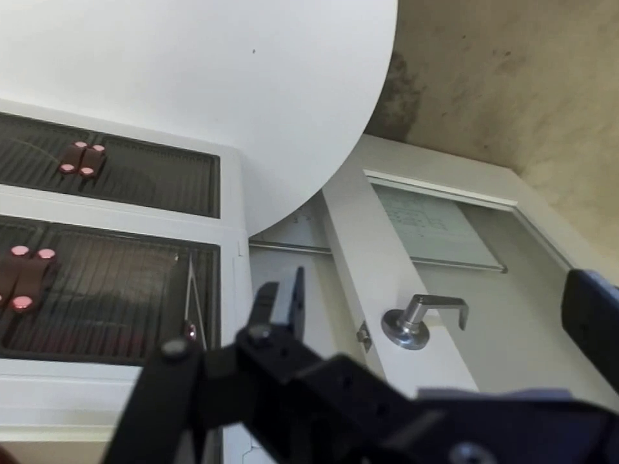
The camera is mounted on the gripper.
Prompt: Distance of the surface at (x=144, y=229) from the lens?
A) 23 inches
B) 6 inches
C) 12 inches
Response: A) 23 inches

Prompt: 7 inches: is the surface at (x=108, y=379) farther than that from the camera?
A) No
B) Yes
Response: B) Yes

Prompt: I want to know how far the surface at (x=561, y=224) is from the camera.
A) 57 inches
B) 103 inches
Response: A) 57 inches

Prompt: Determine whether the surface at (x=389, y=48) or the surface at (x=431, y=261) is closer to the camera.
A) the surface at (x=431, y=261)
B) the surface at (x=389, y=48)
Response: B) the surface at (x=389, y=48)

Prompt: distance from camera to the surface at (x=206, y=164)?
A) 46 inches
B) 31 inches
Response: B) 31 inches

